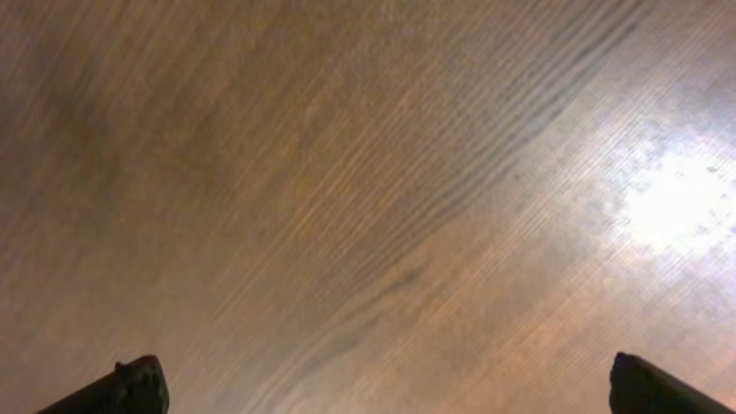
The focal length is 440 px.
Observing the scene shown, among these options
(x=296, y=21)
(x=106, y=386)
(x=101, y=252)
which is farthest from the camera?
(x=101, y=252)

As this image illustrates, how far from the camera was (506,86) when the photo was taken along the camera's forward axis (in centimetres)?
21.1

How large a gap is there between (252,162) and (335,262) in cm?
6.6

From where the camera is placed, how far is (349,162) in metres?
0.219

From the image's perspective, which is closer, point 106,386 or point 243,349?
point 106,386

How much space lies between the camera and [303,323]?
24.4 centimetres

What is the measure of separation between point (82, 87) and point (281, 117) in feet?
0.300

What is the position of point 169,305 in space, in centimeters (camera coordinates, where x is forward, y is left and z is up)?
(23.9, 10.7, -5.3)

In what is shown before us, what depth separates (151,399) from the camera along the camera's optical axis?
0.093m

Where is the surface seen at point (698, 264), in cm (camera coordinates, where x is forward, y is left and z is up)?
(24.0, -18.5, -3.2)

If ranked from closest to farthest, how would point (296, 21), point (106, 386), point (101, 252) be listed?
1. point (106, 386)
2. point (296, 21)
3. point (101, 252)

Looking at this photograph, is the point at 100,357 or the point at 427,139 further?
the point at 100,357

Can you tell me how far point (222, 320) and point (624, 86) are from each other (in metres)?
0.239

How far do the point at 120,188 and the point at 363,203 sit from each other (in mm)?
120

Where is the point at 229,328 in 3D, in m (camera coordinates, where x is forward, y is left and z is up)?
(0.243, 0.076, -0.067)

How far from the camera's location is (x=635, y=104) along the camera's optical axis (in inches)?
8.44

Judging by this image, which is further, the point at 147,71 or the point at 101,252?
the point at 101,252

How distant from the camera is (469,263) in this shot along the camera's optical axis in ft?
0.774

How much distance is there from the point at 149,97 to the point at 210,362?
0.479ft

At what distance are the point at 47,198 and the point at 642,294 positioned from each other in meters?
0.320

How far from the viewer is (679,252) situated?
0.238 m

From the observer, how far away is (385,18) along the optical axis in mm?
200

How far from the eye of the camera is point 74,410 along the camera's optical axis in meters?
0.072
